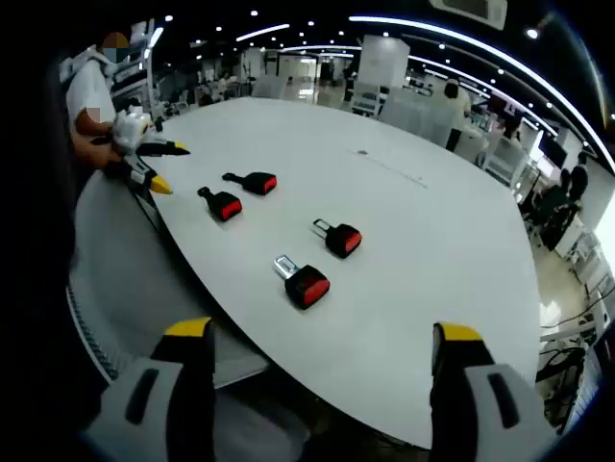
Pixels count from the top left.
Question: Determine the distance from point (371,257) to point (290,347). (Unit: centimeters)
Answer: 20.0 centimeters.

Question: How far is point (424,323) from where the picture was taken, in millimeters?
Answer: 231 millimeters.

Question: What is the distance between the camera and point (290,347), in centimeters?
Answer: 23.5 centimeters.

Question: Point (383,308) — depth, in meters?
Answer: 0.263 meters.

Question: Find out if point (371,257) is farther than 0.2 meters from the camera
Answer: Yes.

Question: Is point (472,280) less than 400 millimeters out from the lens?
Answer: Yes.

